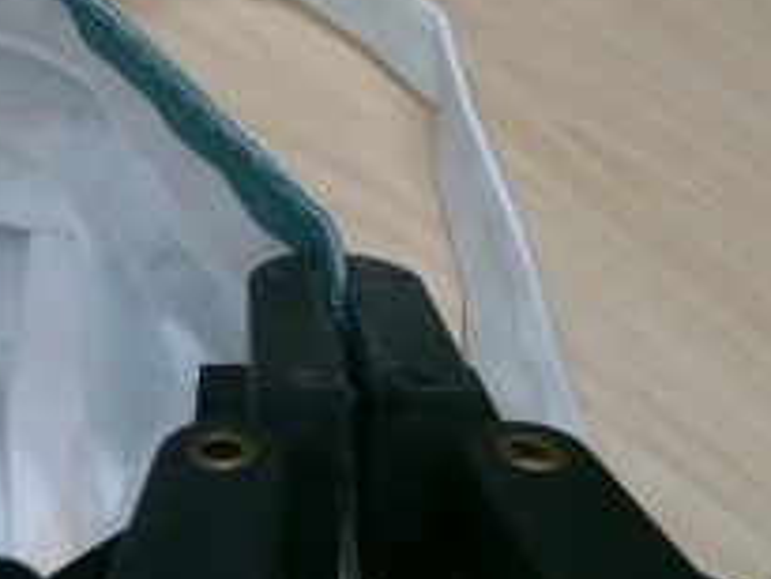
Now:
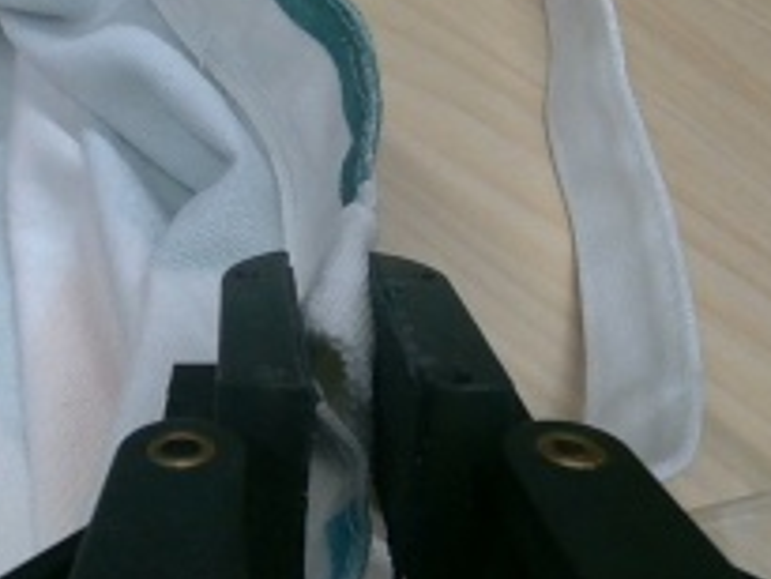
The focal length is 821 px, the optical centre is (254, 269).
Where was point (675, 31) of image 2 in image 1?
[668, 237]
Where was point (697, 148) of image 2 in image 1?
[686, 363]
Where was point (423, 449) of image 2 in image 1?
on the gripper
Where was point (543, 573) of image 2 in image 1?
on the gripper
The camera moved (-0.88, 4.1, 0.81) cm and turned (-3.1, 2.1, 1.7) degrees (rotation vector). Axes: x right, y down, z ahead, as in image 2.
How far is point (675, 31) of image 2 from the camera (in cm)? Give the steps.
Same point in image 1: (668, 237)
Lens distortion: small
Without the rotation = (668, 237) rotated by (3.1, -2.1, -1.7) degrees = (631, 182)
Parallax in y = 182 - 31 = 151 px
Pixels from centre = 182 - 269 = -87 px
Depth = (focal length × move down - pixels from centre × move ahead) / parallax = (821 × 4.1 - (-87) × 0.81) / 151 = (3366.1 - (-70.47)) / 151 = 3436.57 / 151 = 22.8 cm
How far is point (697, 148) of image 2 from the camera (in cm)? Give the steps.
Same point in image 1: (686, 363)
Lens distortion: small
Without the rotation = (686, 363) rotated by (3.1, -2.1, -1.7) degrees = (648, 305)
Parallax in y = 305 - 148 = 157 px
Pixels from centre = 305 - 269 = 36 px
Depth = (focal length × move down - pixels from centre × move ahead) / parallax = (821 × 4.1 - 36 × 0.81) / 157 = (3366.1 - 29.16) / 157 = 3336.94 / 157 = 21.3 cm
